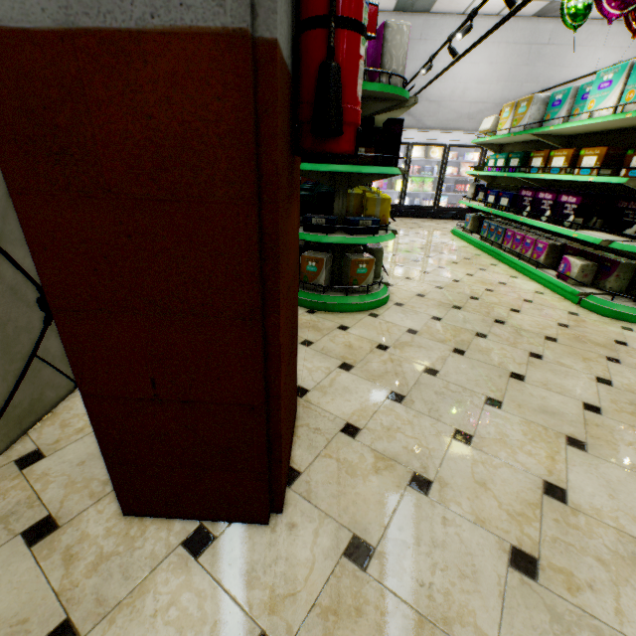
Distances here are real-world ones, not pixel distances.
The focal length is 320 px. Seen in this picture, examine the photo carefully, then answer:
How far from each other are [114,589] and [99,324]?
92 centimetres

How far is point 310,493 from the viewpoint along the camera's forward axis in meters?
1.43

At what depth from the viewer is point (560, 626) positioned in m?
1.05

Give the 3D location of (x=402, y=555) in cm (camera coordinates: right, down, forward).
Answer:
(33, 91, 122)

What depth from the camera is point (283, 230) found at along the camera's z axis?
3.01 ft

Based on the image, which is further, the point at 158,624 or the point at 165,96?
the point at 158,624

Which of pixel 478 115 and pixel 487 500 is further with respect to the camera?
pixel 478 115

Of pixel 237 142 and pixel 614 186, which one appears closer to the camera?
pixel 237 142

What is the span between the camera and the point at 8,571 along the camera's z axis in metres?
1.12

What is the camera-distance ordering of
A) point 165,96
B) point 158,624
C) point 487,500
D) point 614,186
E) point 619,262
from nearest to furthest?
point 165,96 < point 158,624 < point 487,500 < point 619,262 < point 614,186

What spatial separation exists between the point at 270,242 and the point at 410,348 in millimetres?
2042

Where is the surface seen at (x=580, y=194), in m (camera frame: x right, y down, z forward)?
(3.12, -1.47, 3.77)

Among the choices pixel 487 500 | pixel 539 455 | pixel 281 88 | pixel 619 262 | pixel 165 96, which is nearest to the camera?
pixel 165 96

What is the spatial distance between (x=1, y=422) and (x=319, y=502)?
5.06ft

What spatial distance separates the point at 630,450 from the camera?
5.69 ft

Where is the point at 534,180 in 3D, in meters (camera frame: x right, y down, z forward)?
(3.38, -2.15, 4.98)

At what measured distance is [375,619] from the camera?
1042 millimetres

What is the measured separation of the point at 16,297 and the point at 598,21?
13.3m

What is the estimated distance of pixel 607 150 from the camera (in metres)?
3.52

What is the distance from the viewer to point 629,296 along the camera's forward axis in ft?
10.7

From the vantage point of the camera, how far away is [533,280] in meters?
4.44

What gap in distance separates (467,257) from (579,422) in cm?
405

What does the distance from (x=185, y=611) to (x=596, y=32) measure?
13548 mm
